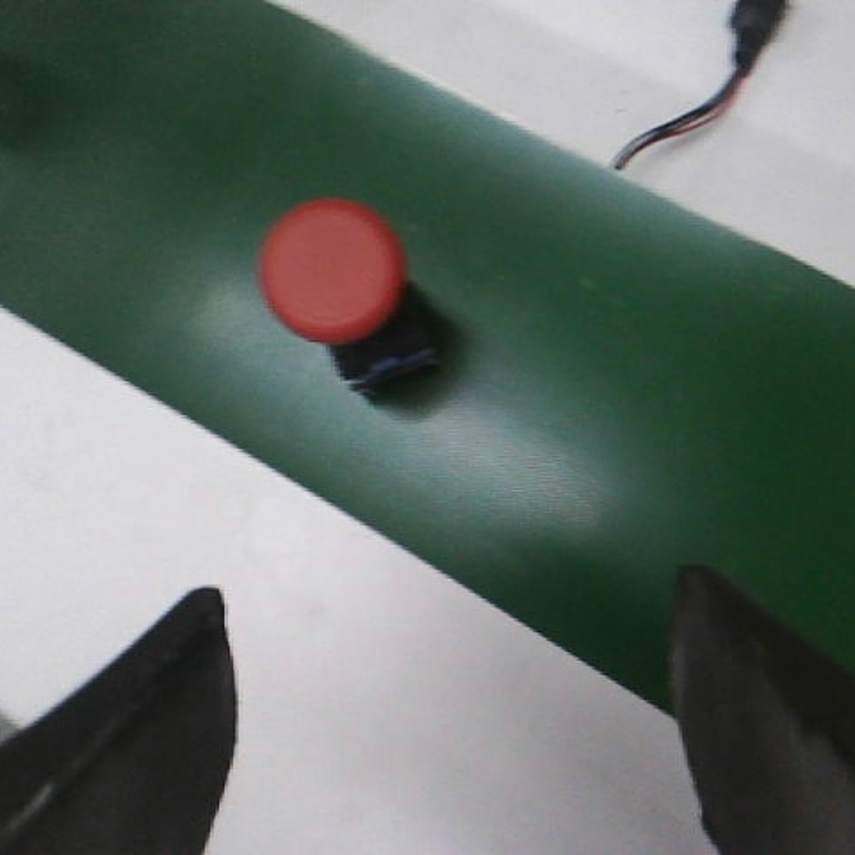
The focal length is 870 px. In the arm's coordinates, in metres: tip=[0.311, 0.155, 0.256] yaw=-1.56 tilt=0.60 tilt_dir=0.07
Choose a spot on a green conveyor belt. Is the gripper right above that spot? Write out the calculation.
Green conveyor belt: at (663, 396)
Going straight down, the gripper lands at: (487, 632)
Gap right in the image ≈ 0.060 m
Gap up in the image ≈ 0.073 m
Image right, in the arm's axes = (cos(yaw), sin(yaw)) = (cos(-1.56), sin(-1.56)) = (0.011, -1.000)
Image up, in the arm's axes = (-sin(yaw), cos(yaw)) = (1.000, 0.011)
Move = gap right · image right + gap up · image up = 0.060 · (0.011, -1.000) + 0.073 · (1.000, 0.011) = (0.074, -0.059) m
Target = tip + move = (0.311, 0.155) + (0.074, -0.059) = (0.385, 0.096) m
Length of the move = √(0.074² + (-0.059)²) = 0.095 m
Lined up (within 0.02 m)? 0.095 ≥ 0.02, so no
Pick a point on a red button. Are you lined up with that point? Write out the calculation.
Red button: at (330, 268)
Going straight down, the gripper lands at: (487, 632)
Gap right in the image ≈ -0.032 m
Gap up in the image ≈ 0.084 m
Image right, in the arm's axes = (cos(yaw), sin(yaw)) = (cos(-1.56), sin(-1.56)) = (0.011, -1.000)
Image up, in the arm's axes = (-sin(yaw), cos(yaw)) = (1.000, 0.011)
Move = gap right · image right + gap up · image up = -0.032 · (0.011, -1.000) + 0.084 · (1.000, 0.011) = (0.084, 0.033) m
Target = tip + move = (0.311, 0.155) + (0.084, 0.033) = (0.395, 0.188) m
Length of the move = √(0.084² + 0.033²) = 0.090 m
Lined up (within 0.02 m)? 0.090 ≥ 0.02, so no
